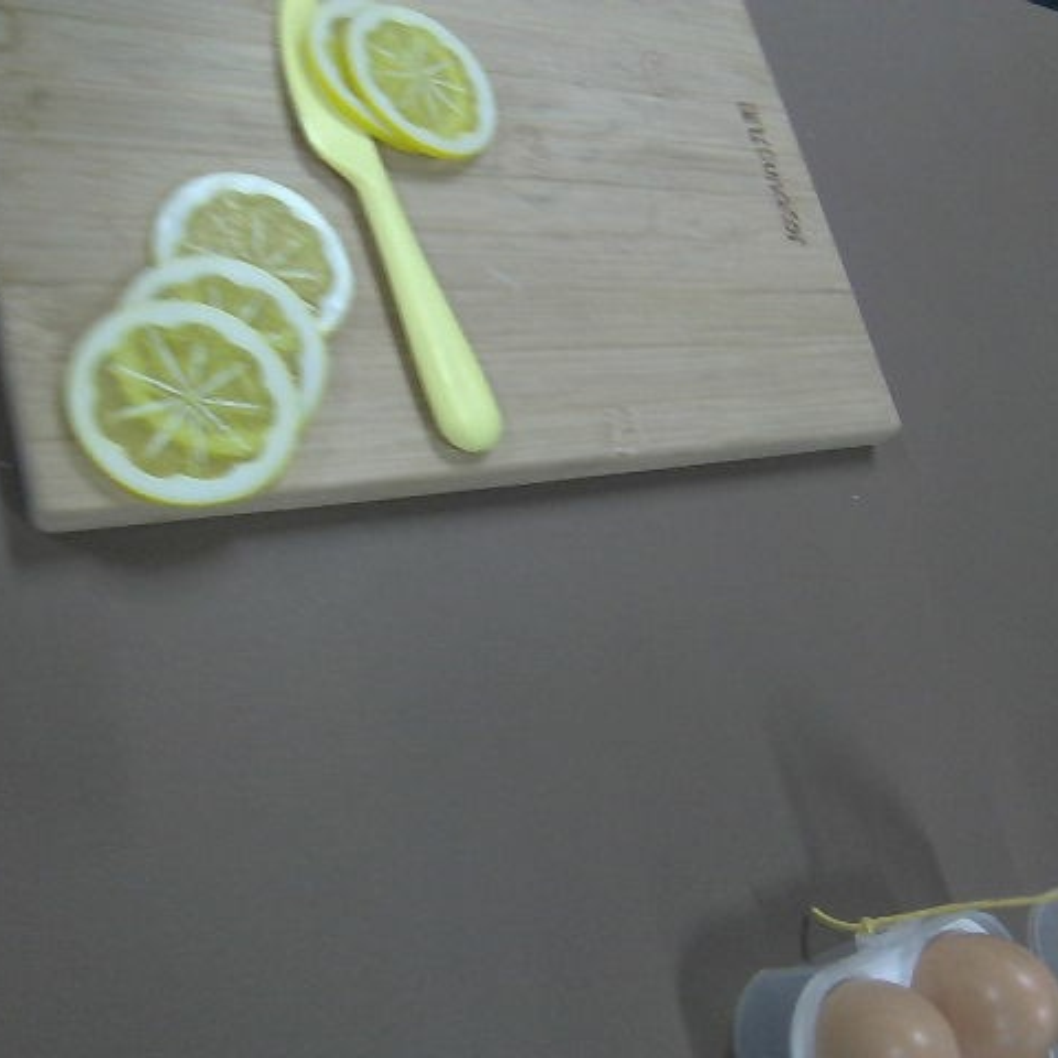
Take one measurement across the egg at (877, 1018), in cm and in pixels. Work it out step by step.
True size ≈ 3.5 cm
Opposite edges: (818, 1018), (944, 1018)
Size in the image = 944 - 818 = 126 px
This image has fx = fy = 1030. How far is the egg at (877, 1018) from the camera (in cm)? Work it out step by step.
Depth = focal length × true size / size in the image = 1030 × 3.5 / 126 = 28.6 cm
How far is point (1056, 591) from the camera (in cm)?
47.1
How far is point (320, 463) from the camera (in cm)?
30.0
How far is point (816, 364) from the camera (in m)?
0.416
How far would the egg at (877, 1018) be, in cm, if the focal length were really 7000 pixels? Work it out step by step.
Depth = focal length × true size / size in the image = 7000 × 3.5 / 126 = 194.4 cm
